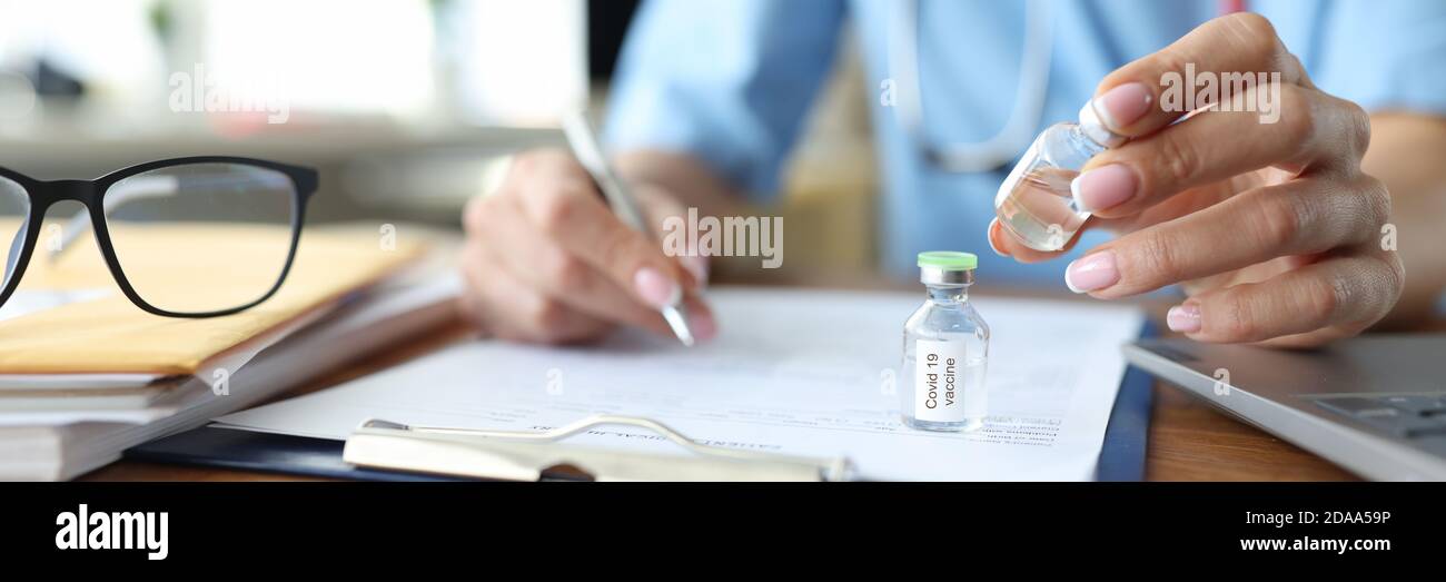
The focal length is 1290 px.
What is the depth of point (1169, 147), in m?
0.288
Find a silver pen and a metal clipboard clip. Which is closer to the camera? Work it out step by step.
Silver pen: pixel (617, 205), depth ~ 44.8 cm
Metal clipboard clip: pixel (580, 457), depth ~ 27.2 cm
Compare the depths: 27.2 < 44.8
Closer: metal clipboard clip
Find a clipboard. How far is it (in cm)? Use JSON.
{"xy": [334, 453], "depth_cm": 28.9}
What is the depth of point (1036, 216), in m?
0.307
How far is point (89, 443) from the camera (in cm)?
27.9
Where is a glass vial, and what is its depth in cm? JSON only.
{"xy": [944, 349], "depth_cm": 30.2}
